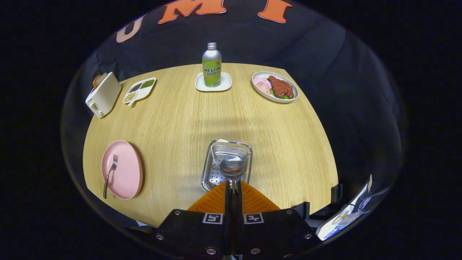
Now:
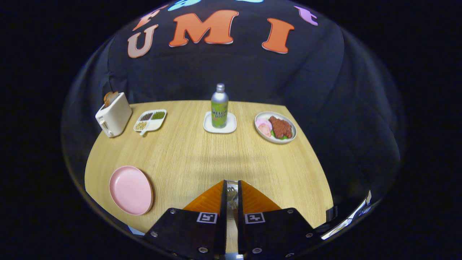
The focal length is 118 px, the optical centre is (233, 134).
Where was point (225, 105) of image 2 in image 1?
[218, 62]
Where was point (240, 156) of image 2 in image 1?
[237, 115]
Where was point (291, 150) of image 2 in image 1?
[293, 110]
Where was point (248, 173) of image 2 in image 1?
[246, 133]
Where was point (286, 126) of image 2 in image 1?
[286, 86]
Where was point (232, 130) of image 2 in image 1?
[226, 88]
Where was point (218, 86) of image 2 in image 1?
[210, 43]
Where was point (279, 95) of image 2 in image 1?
[278, 60]
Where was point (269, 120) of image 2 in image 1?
[268, 79]
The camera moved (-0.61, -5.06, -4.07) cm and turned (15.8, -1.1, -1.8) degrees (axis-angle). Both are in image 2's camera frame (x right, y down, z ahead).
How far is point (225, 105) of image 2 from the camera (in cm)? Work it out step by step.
In image 1: (218, 62)
Lens distortion: too large to triangulate
Depth ≈ 39.4 cm
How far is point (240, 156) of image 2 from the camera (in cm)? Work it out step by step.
In image 1: (237, 115)
Lens distortion: small
Without the rotation = (237, 115) rotated by (-15.8, 1.1, 1.8) degrees = (239, 148)
Shift in y = 148 − 156 = -8 px, too small to triangulate
Depth ≈ 38.5 cm
